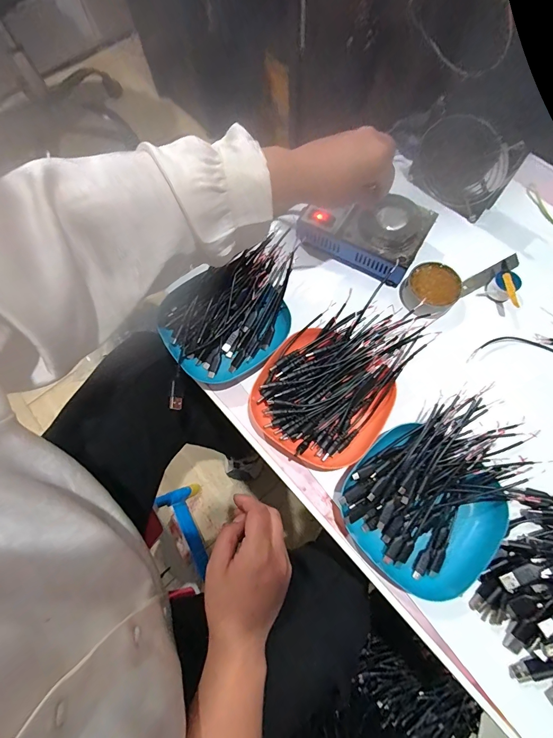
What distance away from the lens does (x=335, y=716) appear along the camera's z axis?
600mm

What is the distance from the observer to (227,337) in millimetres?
422

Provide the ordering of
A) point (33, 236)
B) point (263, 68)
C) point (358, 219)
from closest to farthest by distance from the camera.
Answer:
point (33, 236)
point (358, 219)
point (263, 68)

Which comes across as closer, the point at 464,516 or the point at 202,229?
the point at 202,229

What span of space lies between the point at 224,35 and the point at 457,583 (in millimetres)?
1209

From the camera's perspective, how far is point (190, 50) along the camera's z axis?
3.355 feet

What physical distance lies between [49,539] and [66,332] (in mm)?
151

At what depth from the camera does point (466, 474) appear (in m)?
0.348

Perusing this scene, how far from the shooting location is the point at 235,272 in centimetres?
42.7

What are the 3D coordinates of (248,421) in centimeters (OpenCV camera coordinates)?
(-3.2, 5.9, 40.5)

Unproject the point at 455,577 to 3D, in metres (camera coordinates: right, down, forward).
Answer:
(0.162, 0.189, 0.325)

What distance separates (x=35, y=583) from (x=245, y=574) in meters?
0.155

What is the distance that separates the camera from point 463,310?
0.446m

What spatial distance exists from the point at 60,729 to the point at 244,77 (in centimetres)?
125.5

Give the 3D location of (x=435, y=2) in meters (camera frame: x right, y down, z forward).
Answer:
(0.218, -0.502, 0.490)

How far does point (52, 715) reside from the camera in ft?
0.632

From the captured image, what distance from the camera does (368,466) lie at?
35.7cm

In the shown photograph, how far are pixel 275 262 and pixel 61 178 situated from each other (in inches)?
8.94

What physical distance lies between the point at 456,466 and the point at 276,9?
3.346ft

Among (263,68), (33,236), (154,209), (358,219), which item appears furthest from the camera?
(263,68)

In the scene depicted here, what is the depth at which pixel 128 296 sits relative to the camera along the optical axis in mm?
334

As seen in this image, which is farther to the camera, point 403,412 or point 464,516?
point 403,412
